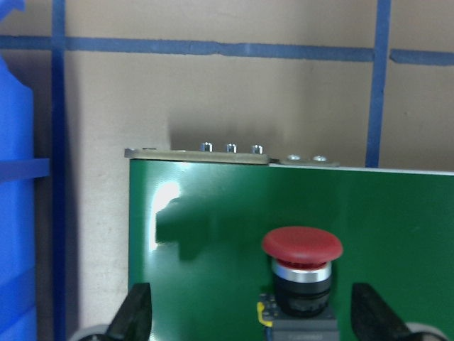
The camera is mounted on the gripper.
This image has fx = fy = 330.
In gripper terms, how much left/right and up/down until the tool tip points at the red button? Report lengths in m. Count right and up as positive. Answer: [0.033, 0.015]
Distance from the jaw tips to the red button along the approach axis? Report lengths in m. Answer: 0.018
